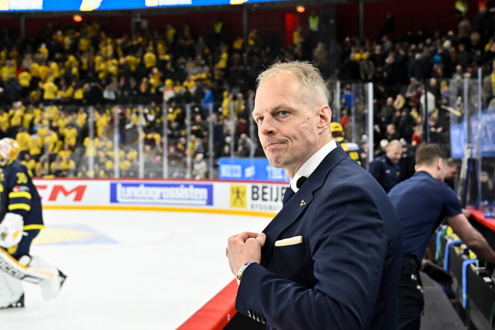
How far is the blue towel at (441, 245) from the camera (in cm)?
932.8
